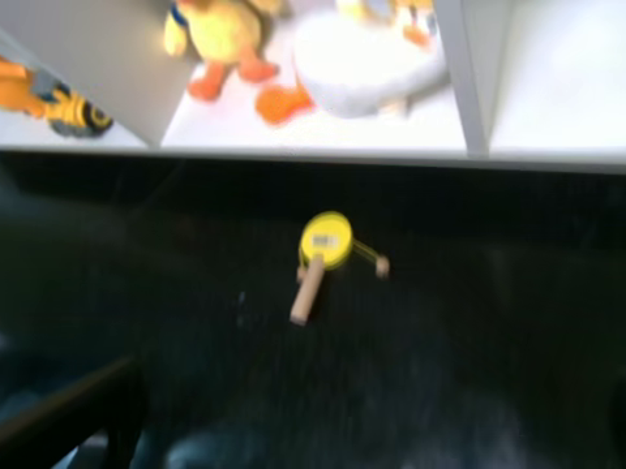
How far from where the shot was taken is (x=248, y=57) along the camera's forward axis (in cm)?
39.8

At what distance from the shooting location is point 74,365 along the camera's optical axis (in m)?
0.485

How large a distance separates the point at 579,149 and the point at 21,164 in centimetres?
79.4

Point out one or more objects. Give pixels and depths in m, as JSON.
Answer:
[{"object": "drum toy", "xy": [324, 250], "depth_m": 0.393}]

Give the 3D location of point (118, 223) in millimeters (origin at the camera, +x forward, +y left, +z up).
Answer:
(558, 242, 14)

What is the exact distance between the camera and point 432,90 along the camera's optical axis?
0.309 metres

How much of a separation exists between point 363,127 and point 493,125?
96 millimetres

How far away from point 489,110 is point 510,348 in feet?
0.559

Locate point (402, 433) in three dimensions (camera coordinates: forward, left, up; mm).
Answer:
(308, -66, -147)

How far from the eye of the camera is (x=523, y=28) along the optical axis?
0.300 meters

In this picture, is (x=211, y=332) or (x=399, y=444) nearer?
(x=399, y=444)

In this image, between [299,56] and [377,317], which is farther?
[377,317]

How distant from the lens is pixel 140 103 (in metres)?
0.414

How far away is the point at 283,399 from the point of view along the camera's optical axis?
1.183 feet

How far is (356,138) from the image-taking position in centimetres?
32.6

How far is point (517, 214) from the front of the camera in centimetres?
33.7

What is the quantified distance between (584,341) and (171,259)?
1.334ft

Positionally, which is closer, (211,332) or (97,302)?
(211,332)
